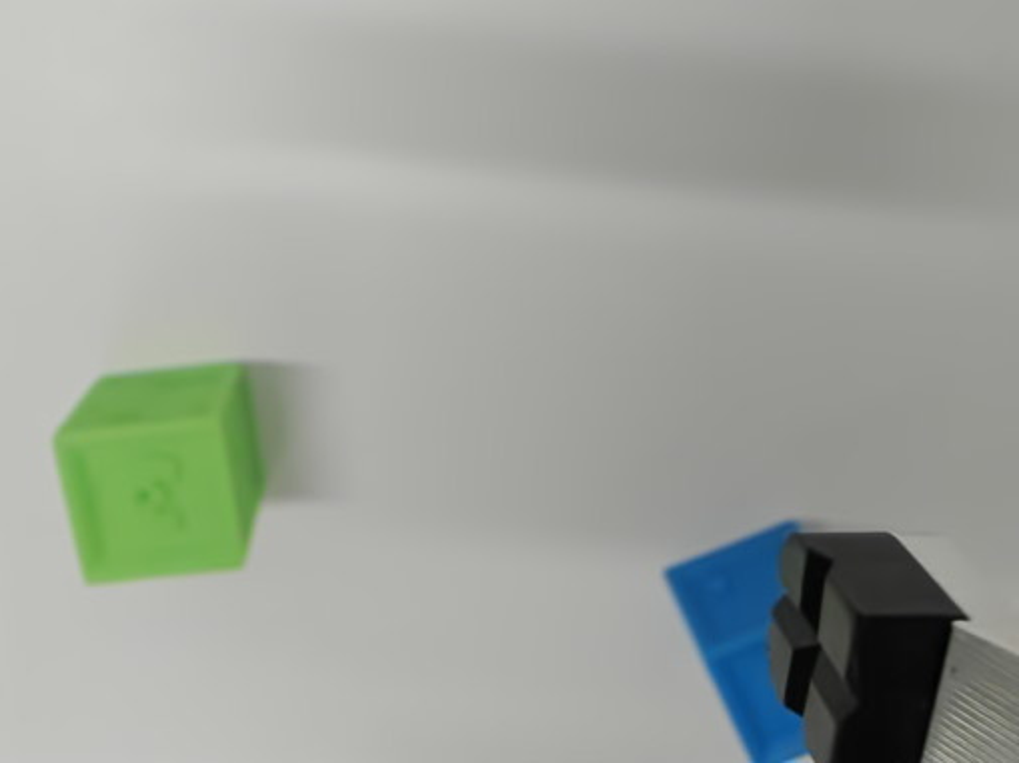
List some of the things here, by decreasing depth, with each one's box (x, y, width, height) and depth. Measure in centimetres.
- blue block: [667, 523, 138, 240], 36.7 cm
- green cube block: [54, 364, 210, 219], 32.7 cm

